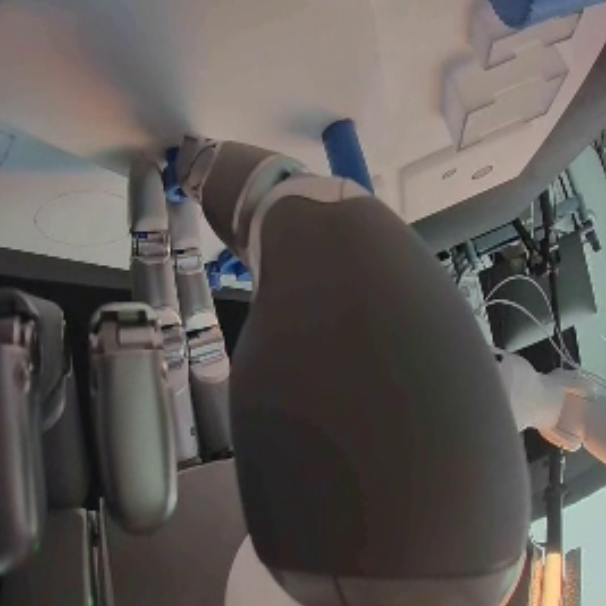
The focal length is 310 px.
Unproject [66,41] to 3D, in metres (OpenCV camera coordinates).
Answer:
(-0.065, -0.060, 0.056)

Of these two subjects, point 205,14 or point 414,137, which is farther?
point 414,137

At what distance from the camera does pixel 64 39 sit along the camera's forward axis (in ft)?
0.181

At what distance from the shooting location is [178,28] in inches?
2.78

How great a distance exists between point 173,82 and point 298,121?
6.2cm

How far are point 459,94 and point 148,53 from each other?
14.2cm

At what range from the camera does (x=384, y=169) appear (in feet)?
0.674

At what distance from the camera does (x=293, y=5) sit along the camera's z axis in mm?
80

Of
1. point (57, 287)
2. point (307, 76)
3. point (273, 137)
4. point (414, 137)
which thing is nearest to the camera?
point (307, 76)

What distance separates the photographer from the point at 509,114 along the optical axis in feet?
0.478

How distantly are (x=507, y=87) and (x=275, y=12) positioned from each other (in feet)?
0.399

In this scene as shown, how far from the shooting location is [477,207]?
41.2 cm

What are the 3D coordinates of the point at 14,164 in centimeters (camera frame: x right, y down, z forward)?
(-12.6, -4.9, 9.0)

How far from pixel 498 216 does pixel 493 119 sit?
1.557 ft

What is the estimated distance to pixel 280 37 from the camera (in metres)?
0.089

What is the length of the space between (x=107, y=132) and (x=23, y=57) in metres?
0.040

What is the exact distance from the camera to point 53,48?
55 mm

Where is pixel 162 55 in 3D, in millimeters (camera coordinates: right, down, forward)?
(-42, -63, 76)

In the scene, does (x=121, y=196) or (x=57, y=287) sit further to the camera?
(x=57, y=287)

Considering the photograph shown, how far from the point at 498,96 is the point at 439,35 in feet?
0.153

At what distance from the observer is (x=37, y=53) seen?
5.4 cm

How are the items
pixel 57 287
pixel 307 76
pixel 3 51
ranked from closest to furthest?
pixel 3 51 → pixel 307 76 → pixel 57 287

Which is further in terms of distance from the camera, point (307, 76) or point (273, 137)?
point (273, 137)
